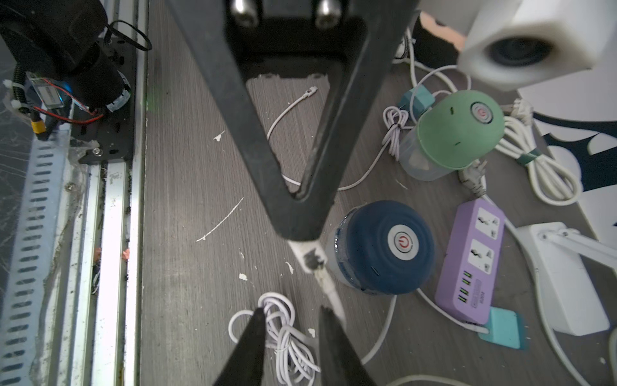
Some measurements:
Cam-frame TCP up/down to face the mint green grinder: up
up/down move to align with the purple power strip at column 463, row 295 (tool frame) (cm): 13.7 down
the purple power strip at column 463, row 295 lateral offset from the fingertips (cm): 20.6 to the right
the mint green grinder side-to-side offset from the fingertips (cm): 18.7 to the right
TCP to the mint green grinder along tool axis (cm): 19.7
